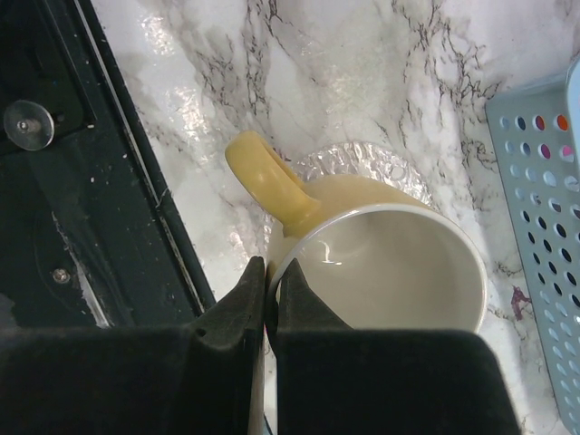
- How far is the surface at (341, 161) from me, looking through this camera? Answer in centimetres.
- 23.1 centimeters
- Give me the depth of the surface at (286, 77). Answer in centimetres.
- 21.8 centimeters
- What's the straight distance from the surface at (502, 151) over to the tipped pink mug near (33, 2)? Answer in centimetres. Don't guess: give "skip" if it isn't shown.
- skip
